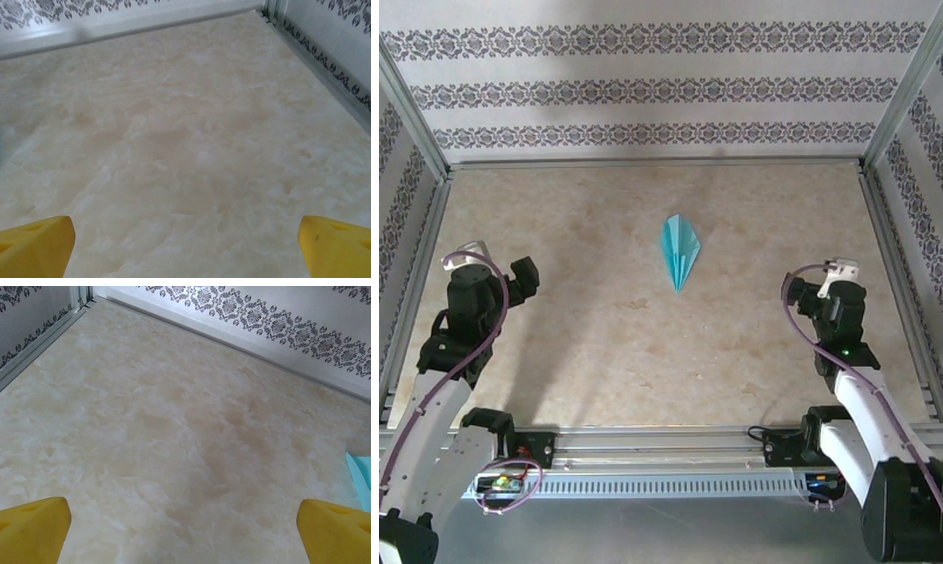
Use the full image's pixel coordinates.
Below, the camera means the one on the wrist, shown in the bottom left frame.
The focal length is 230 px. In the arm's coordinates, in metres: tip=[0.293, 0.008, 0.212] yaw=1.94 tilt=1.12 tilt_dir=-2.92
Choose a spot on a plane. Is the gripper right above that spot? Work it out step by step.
Plane: at (361, 475)
Going straight down, the gripper lands at: (131, 563)
Gap right in the image ≈ 0.358 m
Gap up in the image ≈ 0.136 m
Image right, in the arm's axes = (cos(yaw), sin(yaw)) = (cos(1.94), sin(1.94)) = (-0.361, 0.933)
Image up, in the arm's axes = (-sin(yaw), cos(yaw)) = (-0.933, -0.361)
Move = gap right × image right + gap up × image up = 0.358 × (-0.361, 0.933) + 0.136 × (-0.933, -0.361) = (-0.256, 0.285) m
Goal = tip + move = (0.293, 0.008) + (-0.256, 0.285) = (0.037, 0.293) m
Distance to move = √((-0.256)² + 0.285²) = 0.383 m
Lined up (within 0.02 m)? 0.383 ≥ 0.02, so no
